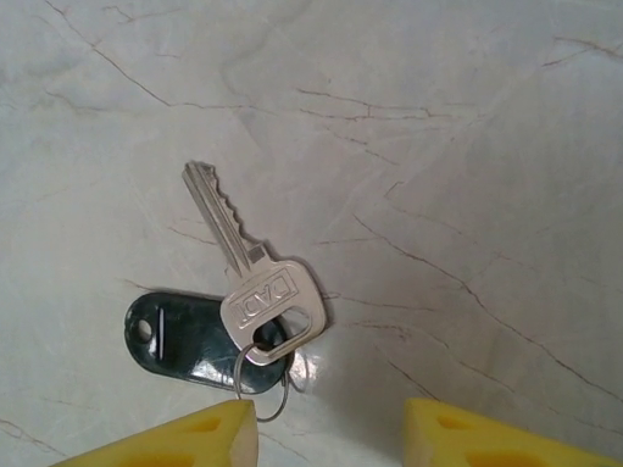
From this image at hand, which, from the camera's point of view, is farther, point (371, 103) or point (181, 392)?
point (181, 392)

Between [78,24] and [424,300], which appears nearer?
[424,300]

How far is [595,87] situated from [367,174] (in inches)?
1.81

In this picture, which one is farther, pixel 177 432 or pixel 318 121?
pixel 318 121

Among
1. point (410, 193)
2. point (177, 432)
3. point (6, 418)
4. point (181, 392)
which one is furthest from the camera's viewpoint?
point (6, 418)

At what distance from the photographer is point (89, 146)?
0.441 ft

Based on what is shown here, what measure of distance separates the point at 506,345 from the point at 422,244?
0.03m

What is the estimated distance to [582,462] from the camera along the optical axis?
0.06m

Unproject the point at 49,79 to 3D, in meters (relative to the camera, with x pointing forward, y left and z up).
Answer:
(0.138, 0.075, 0.044)

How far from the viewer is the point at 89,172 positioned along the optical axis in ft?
0.44

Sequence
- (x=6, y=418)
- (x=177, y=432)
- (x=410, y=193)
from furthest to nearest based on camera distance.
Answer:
(x=6, y=418) → (x=410, y=193) → (x=177, y=432)

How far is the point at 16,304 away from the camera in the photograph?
15.0 centimetres

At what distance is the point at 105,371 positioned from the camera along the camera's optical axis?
13.8cm

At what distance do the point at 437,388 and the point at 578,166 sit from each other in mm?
53

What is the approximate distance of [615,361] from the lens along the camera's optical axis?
0.09 m

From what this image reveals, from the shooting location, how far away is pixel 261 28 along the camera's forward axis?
0.11 m

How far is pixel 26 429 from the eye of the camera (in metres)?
0.15

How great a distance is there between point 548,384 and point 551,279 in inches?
0.83

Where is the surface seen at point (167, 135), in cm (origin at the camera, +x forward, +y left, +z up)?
(12.4, 3.7, 2.5)

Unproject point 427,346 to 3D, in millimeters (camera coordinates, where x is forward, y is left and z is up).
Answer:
(102, -25, -24)

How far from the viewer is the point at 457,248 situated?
98mm

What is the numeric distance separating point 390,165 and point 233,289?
0.05m

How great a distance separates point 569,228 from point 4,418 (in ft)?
0.58
